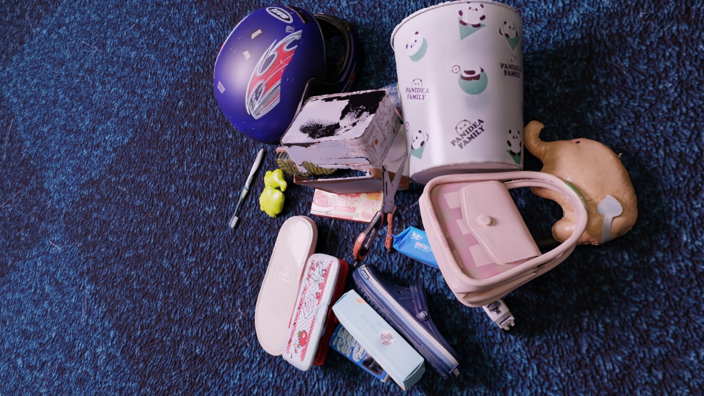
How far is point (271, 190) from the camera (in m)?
1.041
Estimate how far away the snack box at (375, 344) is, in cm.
84.4
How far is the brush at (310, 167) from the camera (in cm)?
104.1
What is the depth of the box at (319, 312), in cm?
90.5
